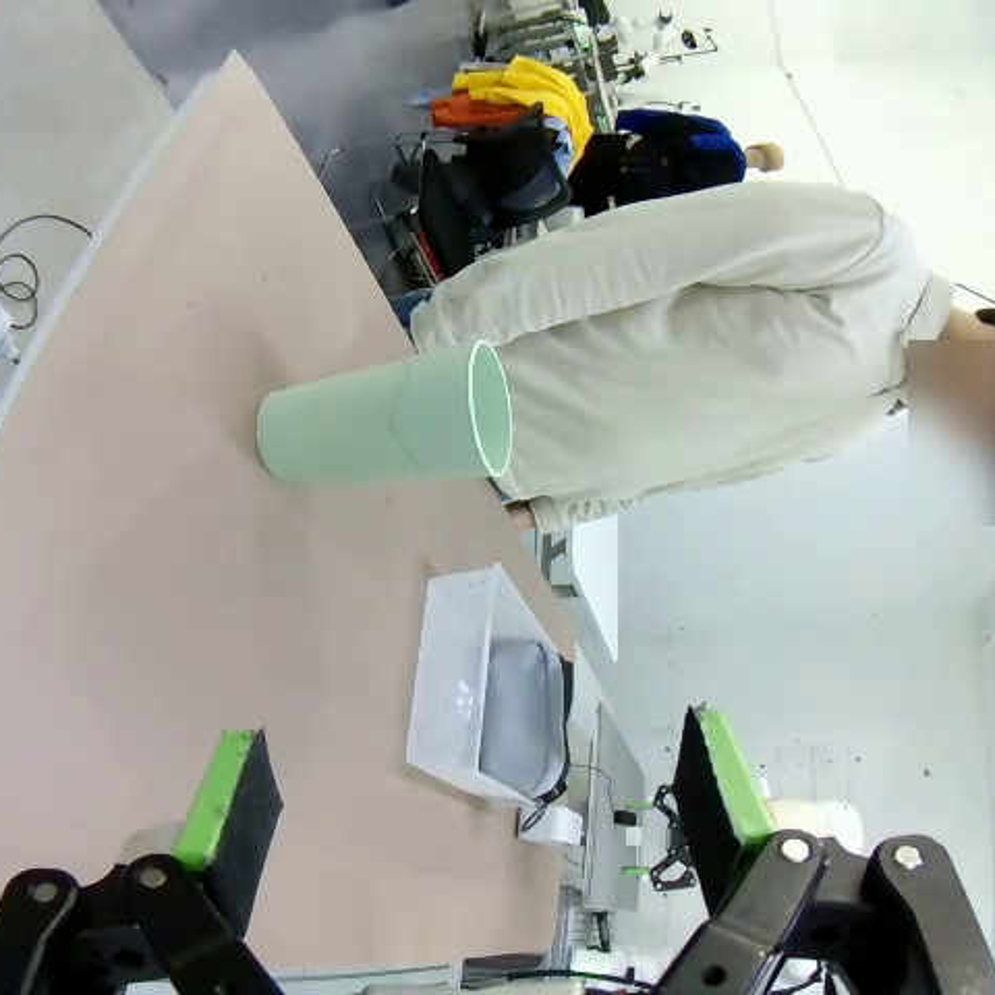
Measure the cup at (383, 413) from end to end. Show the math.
Real span ≈ 17.5 cm
Opposite edges: (257, 417), (511, 409)
Span in pixels = √((511 - 257)² + (417 - 409)²) = 254 px
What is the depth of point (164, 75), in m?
1.704
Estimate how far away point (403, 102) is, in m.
3.254
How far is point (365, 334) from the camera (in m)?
0.668
